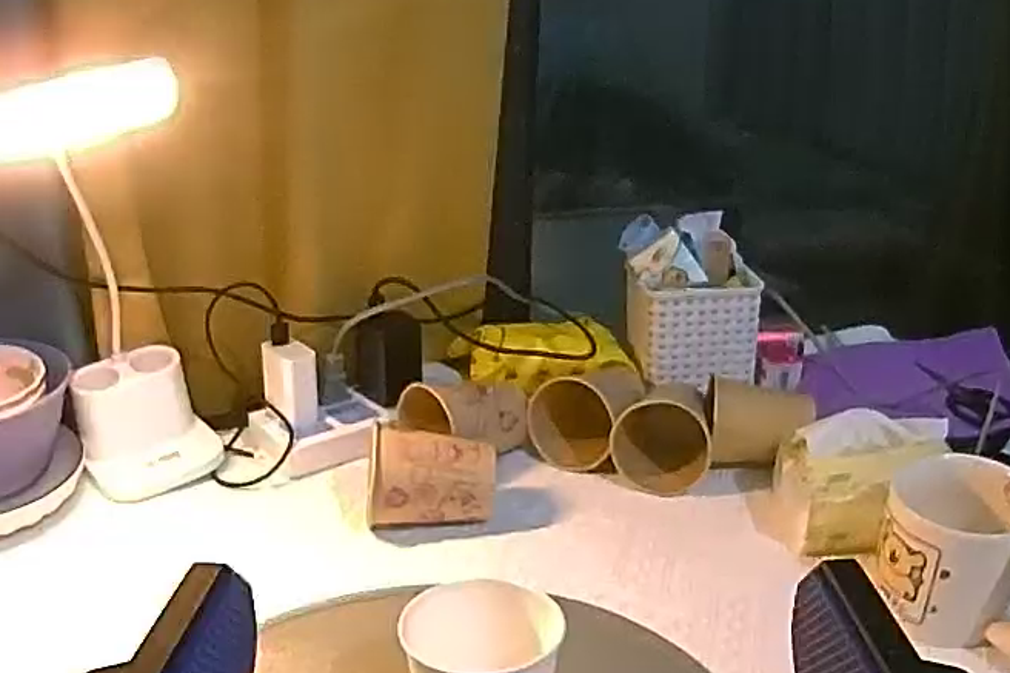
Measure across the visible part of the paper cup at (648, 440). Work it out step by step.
Real span: about 7.4 cm
Opposite edges: (610, 440), (709, 440)
Span in the image = 709 - 610 = 99 px
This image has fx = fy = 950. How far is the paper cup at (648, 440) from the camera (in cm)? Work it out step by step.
Distance from the camera = focal length * real span / span in the image = 950 * 7.4 / 99 = 71.0 cm
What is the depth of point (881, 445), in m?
0.607
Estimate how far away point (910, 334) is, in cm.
127.6
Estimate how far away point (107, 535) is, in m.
0.590
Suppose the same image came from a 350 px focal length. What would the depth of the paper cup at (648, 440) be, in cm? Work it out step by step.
Distance from the camera = focal length * real span / span in the image = 350 * 7.4 / 99 = 26.2 cm
